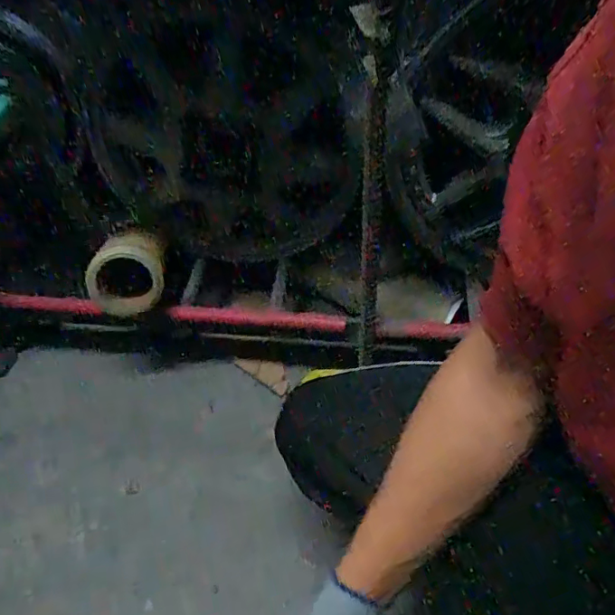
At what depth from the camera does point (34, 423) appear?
31.80 inches

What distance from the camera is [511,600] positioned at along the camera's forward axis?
570 mm

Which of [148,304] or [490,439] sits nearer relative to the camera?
[490,439]

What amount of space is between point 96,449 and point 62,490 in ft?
0.226

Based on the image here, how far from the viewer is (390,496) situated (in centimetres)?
39.9

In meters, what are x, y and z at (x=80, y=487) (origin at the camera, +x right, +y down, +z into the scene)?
(-0.314, 0.250, 0.746)

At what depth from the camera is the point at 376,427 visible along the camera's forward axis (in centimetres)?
53.2

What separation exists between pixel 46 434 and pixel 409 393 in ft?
1.844

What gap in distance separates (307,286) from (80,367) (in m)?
0.390

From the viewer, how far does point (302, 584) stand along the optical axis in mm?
650

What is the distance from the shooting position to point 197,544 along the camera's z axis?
700mm

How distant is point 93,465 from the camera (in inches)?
30.20

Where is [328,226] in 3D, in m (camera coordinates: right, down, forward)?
(0.029, -0.112, 0.745)

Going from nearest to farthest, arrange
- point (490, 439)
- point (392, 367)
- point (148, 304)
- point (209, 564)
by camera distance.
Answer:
point (490, 439), point (392, 367), point (209, 564), point (148, 304)

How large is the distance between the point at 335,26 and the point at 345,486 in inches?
17.31

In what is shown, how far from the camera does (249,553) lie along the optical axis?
2.259ft

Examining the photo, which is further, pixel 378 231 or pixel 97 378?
pixel 97 378

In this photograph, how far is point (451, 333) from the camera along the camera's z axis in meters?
0.752

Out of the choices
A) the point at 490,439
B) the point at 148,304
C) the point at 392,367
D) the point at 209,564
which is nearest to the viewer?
the point at 490,439

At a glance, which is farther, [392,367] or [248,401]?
[248,401]

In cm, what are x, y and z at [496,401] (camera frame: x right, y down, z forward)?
(12.9, 6.4, 36.5)

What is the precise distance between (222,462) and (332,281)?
0.313m

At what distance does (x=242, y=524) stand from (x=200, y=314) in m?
0.291
